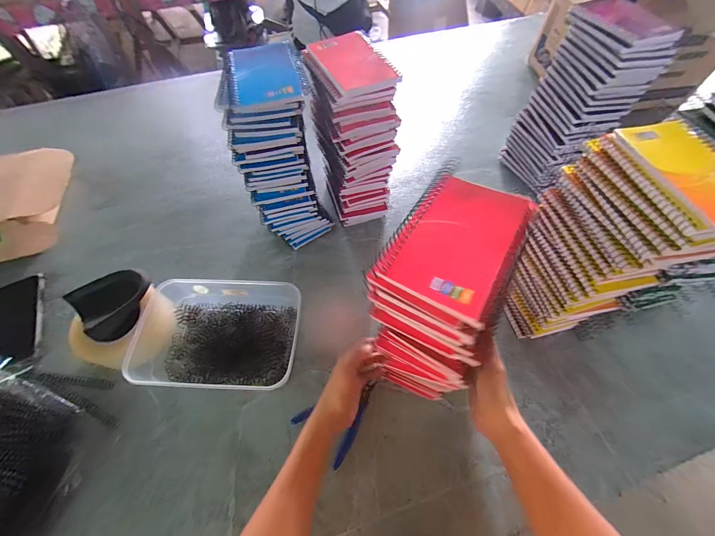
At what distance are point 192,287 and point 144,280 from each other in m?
0.08

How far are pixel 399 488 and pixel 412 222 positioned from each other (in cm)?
35.4

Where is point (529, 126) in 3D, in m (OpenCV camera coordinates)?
(0.352, -0.291, 0.619)

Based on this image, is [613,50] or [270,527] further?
[613,50]

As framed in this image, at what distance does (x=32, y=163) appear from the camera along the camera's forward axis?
2.127 feet

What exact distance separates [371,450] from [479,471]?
0.470 feet

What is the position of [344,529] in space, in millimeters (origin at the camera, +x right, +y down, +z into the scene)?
(-16, 325, 374)

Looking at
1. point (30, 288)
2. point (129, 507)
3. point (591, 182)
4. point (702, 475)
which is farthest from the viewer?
point (702, 475)

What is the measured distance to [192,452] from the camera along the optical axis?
421 millimetres

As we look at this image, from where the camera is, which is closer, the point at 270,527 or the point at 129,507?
the point at 270,527

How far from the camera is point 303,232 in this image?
585 millimetres

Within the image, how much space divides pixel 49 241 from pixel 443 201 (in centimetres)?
83.7

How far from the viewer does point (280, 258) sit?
0.59 meters

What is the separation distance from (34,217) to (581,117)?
107.1 cm

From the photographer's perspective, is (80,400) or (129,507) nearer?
(129,507)

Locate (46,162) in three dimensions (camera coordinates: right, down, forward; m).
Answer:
(-0.691, -0.234, 0.670)

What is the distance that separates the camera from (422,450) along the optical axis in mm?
412

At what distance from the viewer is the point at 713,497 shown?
45.48 inches

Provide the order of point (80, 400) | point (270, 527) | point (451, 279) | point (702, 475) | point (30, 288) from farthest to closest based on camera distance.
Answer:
1. point (702, 475)
2. point (30, 288)
3. point (80, 400)
4. point (270, 527)
5. point (451, 279)

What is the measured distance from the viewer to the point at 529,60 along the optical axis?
3.053ft

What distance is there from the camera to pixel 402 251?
246mm

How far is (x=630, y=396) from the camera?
0.44 meters

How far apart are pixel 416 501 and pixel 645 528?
1.28 m
